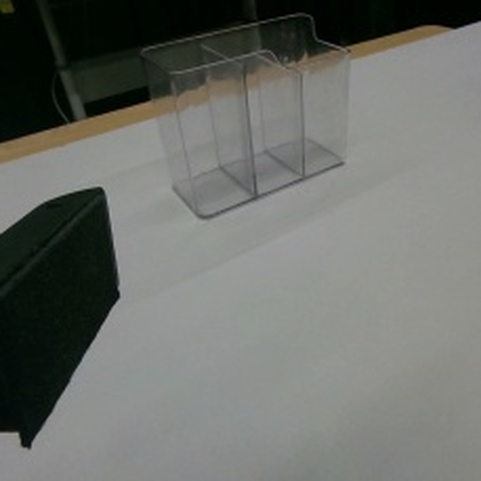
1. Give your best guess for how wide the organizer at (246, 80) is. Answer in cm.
13.4 centimeters
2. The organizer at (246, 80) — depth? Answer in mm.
That's 275 millimeters.
